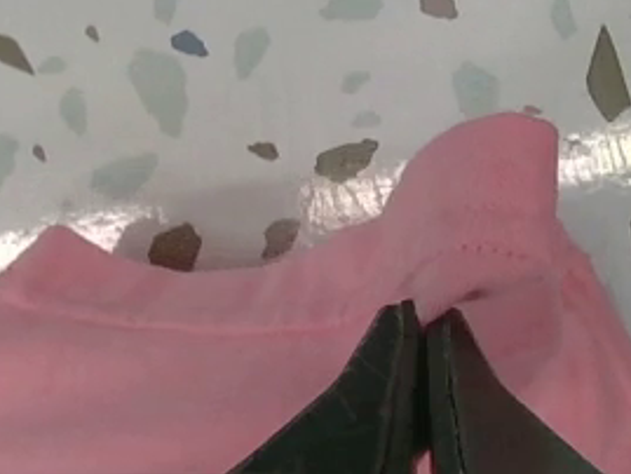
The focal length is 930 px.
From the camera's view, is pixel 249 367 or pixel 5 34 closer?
pixel 249 367

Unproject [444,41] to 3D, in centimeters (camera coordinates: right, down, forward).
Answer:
(3.7, -5.6, 26.3)

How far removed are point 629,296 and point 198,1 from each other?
5.96 inches

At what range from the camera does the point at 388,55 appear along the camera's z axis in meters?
0.265

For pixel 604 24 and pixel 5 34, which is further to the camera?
pixel 5 34

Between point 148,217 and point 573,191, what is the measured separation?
123 mm

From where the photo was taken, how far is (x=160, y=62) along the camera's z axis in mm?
275

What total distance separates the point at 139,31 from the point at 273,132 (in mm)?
49

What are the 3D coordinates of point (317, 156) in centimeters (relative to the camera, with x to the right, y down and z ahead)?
(0.1, -2.3, 26.9)

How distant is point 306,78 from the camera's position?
0.269 metres

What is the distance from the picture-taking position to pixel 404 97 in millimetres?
265

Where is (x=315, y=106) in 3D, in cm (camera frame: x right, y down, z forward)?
(0.0, -3.8, 26.9)

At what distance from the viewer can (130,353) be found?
10.02 inches

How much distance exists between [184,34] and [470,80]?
0.276 ft

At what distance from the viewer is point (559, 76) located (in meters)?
0.258

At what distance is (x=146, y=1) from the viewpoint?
275 millimetres

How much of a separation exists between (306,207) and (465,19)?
0.233 ft

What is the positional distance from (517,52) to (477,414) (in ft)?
0.597

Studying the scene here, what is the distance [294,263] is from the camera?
0.253m

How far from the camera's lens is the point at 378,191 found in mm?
266
